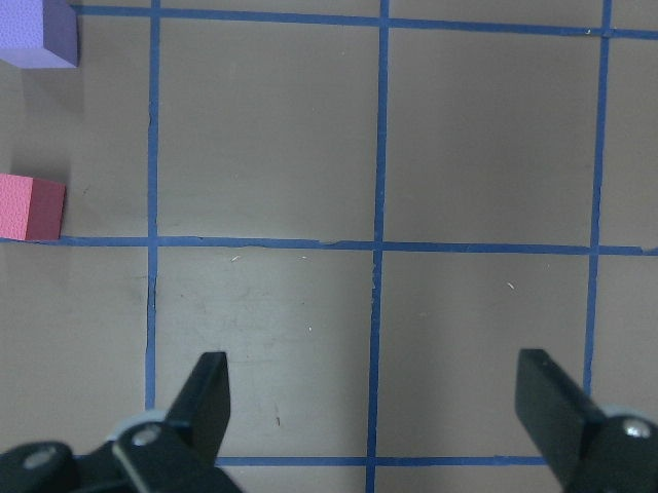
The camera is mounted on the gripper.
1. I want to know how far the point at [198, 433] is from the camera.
It's about 11.5 cm away.
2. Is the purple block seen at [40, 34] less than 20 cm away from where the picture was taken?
no
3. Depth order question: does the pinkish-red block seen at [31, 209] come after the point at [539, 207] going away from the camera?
no
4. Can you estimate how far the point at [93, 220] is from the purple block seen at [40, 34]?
Approximately 18.1 cm.
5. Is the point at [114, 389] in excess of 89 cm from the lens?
no
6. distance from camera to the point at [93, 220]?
Roughly 50.4 cm from the viewpoint.
